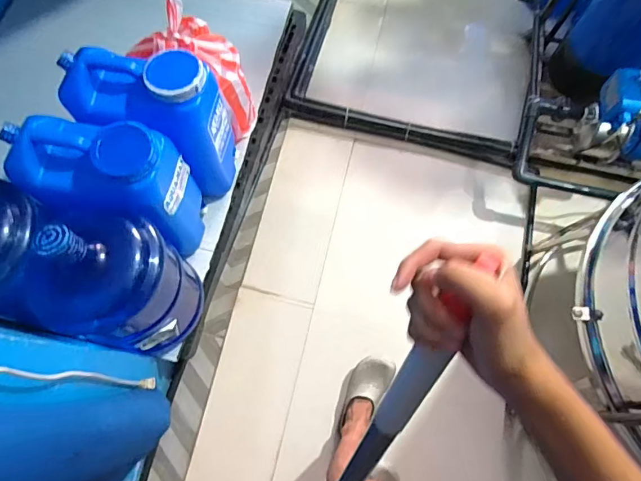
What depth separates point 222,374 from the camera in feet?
3.994

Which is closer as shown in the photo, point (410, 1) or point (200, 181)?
point (200, 181)

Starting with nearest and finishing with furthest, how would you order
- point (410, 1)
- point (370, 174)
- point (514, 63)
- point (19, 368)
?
1. point (19, 368)
2. point (370, 174)
3. point (514, 63)
4. point (410, 1)

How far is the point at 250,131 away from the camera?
1264 mm

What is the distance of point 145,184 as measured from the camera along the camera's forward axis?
0.835 m

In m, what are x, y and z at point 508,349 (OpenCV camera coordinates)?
(0.114, 0.066, 0.267)

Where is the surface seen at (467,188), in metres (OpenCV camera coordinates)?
(0.467, -0.167, 1.393)

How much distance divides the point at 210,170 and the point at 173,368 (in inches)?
21.48

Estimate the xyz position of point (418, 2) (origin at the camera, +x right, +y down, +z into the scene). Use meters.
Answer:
(0.408, -0.987, 1.809)

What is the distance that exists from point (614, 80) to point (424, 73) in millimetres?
604

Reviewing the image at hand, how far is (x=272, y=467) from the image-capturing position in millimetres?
1160

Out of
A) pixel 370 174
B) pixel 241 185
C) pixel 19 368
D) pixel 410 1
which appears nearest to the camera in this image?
pixel 19 368

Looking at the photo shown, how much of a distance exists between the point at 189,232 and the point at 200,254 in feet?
0.287

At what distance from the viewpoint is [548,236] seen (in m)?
1.316

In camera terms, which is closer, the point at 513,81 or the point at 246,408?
the point at 246,408

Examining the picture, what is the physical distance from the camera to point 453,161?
4.647 feet

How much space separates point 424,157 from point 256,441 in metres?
0.992

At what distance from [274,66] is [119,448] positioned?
1.089 meters

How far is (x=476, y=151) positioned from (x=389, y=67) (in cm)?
43.4

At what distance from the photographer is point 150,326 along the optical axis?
89.8 cm

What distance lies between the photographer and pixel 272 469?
1158 millimetres

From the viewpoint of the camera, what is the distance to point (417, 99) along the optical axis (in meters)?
1.549

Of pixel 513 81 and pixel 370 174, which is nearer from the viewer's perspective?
pixel 370 174
